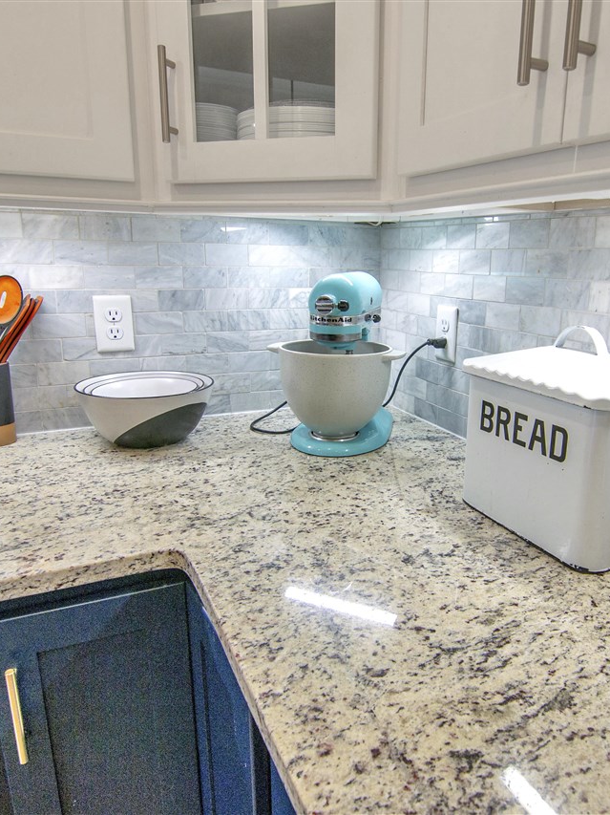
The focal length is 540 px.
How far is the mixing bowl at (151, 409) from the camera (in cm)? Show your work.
Edges: (73, 387), (212, 387)
Real size ≈ 29.3 cm
Size in pixels = 212 - 73 = 139 px
Depth = focal length * real size / size in pixels = 540 * 29.3 / 139 = 113.8 cm
